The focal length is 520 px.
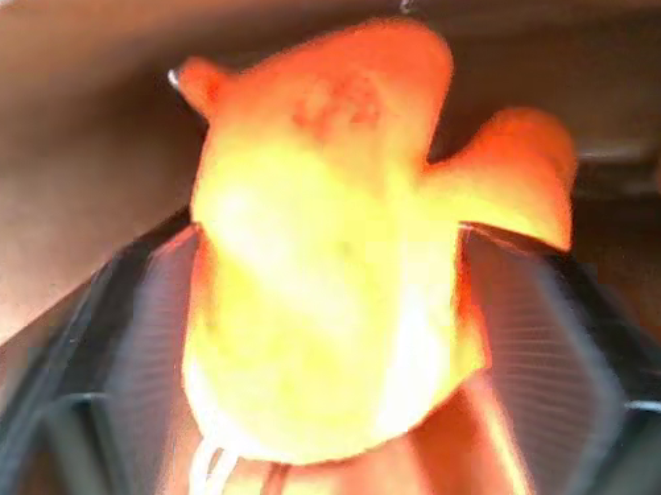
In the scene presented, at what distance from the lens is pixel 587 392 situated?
0.068 m

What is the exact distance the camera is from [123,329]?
0.067 meters

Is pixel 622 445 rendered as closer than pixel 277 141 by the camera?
Yes

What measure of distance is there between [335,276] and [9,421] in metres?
0.057

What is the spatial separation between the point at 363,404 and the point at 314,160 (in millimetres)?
47

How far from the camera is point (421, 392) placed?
0.346ft

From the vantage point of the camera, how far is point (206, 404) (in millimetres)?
100

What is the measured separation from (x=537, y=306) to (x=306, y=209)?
0.136 feet

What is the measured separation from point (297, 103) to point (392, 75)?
0.94 inches

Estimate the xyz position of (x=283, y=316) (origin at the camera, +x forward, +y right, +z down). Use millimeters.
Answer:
(98, -9, 13)

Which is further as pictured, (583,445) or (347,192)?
(347,192)

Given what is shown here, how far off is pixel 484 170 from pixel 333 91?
0.040 m

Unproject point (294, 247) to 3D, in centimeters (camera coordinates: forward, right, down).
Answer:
(9.6, -0.7, 0.0)

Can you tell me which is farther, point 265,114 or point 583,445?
point 265,114

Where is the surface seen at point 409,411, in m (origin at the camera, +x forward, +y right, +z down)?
(0.105, 0.015, 0.032)

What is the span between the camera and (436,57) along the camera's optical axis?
4.76 inches

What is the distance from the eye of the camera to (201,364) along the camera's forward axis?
0.327 ft

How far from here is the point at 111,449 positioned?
65 mm

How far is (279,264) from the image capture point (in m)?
0.097

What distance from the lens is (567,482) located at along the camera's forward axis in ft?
0.236

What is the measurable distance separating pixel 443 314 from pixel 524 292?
2.5cm
